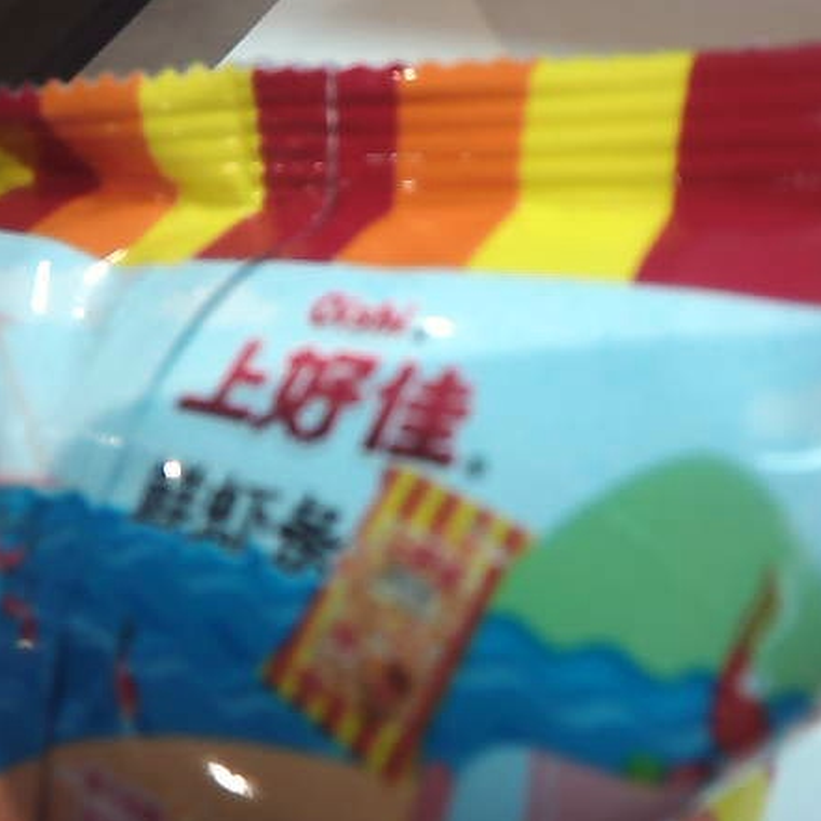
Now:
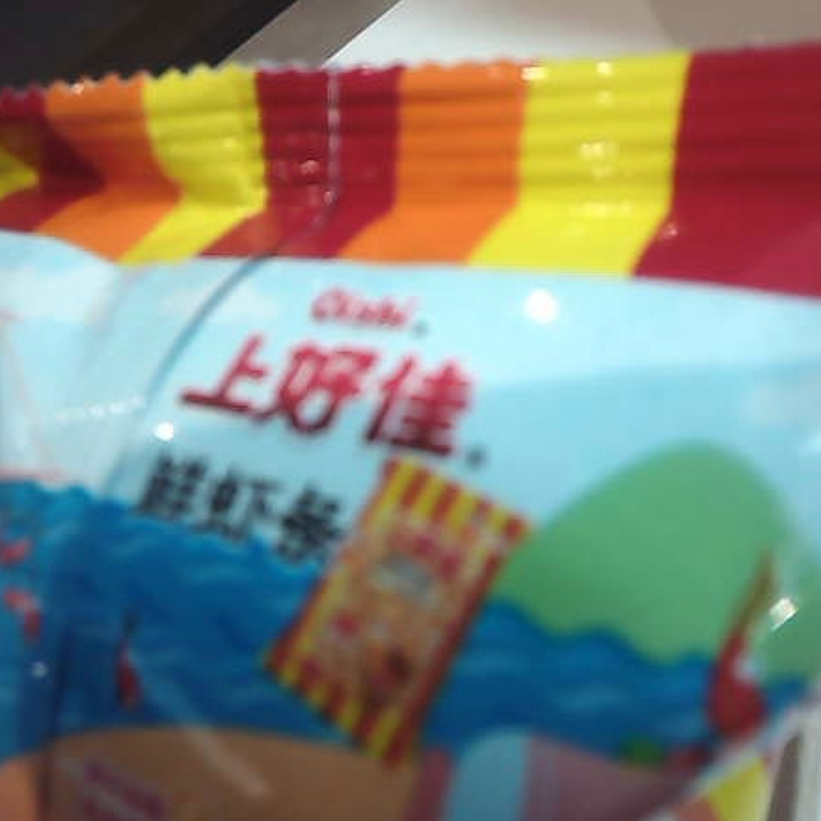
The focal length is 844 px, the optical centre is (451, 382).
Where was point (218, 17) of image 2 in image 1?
[62, 36]
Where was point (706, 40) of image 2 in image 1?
[527, 31]
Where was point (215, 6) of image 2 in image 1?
[56, 25]
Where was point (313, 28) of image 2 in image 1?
[162, 37]
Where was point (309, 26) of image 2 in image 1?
[158, 35]
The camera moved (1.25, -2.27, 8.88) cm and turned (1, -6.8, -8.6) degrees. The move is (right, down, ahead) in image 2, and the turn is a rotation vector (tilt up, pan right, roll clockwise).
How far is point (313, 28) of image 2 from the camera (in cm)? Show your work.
In image 1: (162, 37)
Lens distortion: small
Corrected for the turn = (162, 37) rotated by (-1, 6.8, 8.6) degrees = (322, 33)
Parallax in x = 322 - 313 = 9 px, too small to triangulate
Estimated depth ≈ 236.5 cm
